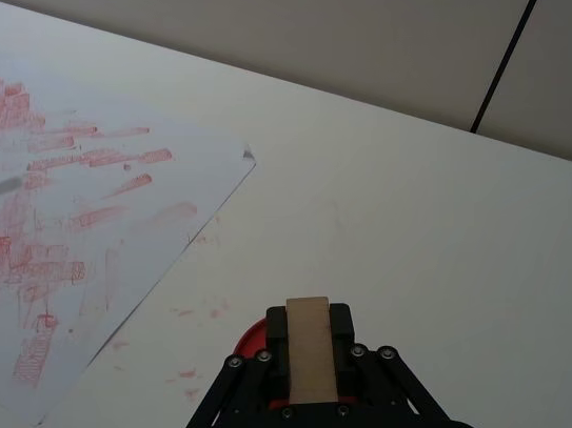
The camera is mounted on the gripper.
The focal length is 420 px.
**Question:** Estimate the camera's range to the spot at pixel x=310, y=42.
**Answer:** ~35.7 cm

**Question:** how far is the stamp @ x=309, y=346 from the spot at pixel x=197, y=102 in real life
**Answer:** ~24.4 cm

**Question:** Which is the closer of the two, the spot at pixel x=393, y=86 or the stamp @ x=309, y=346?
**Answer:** The stamp @ x=309, y=346

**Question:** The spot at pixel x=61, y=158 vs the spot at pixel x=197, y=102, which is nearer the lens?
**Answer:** The spot at pixel x=61, y=158

